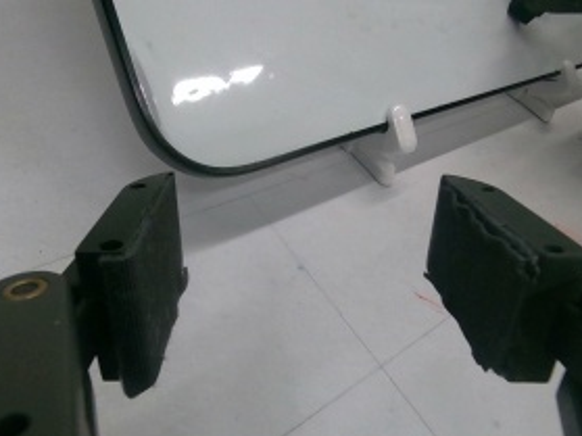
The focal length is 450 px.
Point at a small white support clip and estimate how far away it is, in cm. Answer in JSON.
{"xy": [376, 151], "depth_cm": 22.4}
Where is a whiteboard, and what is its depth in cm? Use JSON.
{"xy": [259, 80], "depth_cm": 17.2}
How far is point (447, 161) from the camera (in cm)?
25.9
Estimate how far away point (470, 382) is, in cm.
17.5
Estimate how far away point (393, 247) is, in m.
0.208
